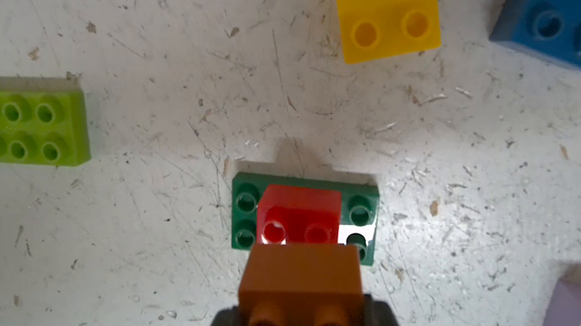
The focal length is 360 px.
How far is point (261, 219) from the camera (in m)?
0.140
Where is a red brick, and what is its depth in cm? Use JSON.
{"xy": [298, 209], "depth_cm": 13.7}
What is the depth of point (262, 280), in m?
0.089
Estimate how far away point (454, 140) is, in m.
0.154
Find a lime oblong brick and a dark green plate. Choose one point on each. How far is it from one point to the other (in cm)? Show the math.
Lime oblong brick: pixel (15, 125), depth ≈ 16.5 cm
Dark green plate: pixel (245, 212), depth ≈ 15.8 cm
Gap across the image ≈ 11.2 cm
Depth gap = 16.5 − 15.8 = 0.7 cm
Distance = √(gap across the image² + depth gap²) = √(11.2² + 0.7²) = 11.2 cm
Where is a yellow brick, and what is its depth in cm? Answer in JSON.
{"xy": [387, 5], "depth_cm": 12.0}
